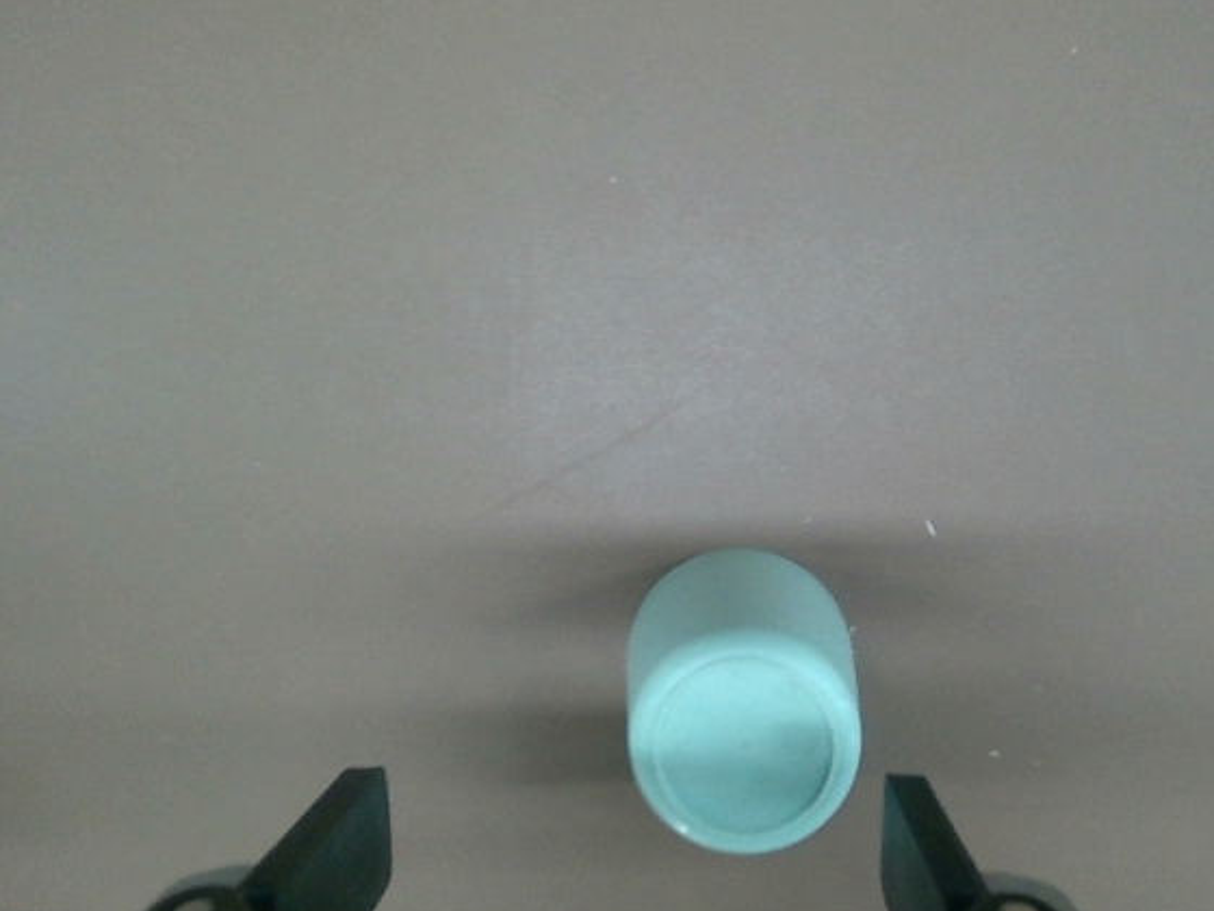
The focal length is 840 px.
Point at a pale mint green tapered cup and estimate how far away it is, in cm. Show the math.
Location: (744, 729)
Endpoints: (630, 705), (857, 697)
Apparent span = sqrt((857 - 630)^2 + (705 - 697)^2) = 227 px
Physical span: about 5.5 cm
Depth = focal length * physical span / apparent span = 840 * 5.5 / 227 = 20.4 cm
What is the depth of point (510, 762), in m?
0.287
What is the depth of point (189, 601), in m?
0.287
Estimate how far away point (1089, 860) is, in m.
0.283
